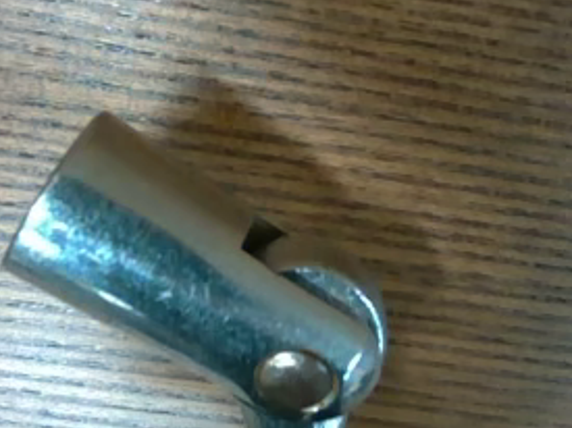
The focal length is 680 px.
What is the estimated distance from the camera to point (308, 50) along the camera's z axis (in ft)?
0.255

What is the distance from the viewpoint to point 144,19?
0.254ft

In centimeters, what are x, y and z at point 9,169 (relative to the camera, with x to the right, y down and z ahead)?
(-3.4, -0.5, 8.4)

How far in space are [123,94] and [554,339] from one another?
0.064 meters

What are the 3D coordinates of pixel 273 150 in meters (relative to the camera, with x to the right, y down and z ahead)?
(-0.001, -0.008, 0.082)

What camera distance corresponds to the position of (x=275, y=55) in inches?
3.07

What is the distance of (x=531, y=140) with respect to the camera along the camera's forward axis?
0.080 meters

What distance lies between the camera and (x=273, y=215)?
0.085 metres

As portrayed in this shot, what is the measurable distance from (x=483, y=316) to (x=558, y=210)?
17 mm

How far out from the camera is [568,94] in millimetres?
78

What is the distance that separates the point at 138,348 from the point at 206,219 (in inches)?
1.48

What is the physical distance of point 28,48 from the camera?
79 millimetres

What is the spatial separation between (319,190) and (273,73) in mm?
15

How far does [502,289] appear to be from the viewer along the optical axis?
0.087 meters

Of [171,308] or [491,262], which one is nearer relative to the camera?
[171,308]

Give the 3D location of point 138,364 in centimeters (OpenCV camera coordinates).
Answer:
(-2.0, 2.1, 9.3)

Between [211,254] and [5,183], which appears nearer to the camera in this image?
[211,254]

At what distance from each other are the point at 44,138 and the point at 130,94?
0.040 ft

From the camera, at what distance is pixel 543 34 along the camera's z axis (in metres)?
0.076

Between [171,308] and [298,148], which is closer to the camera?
[171,308]

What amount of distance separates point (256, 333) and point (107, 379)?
4.2cm
